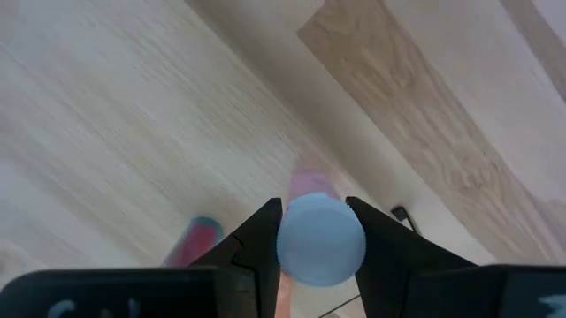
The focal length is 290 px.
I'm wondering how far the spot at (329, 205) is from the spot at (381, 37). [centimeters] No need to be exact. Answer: approx. 12 cm
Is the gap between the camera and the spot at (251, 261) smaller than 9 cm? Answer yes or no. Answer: yes
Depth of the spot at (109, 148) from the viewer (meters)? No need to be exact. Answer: approx. 0.16 m
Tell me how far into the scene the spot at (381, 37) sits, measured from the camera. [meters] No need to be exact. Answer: approx. 0.16 m
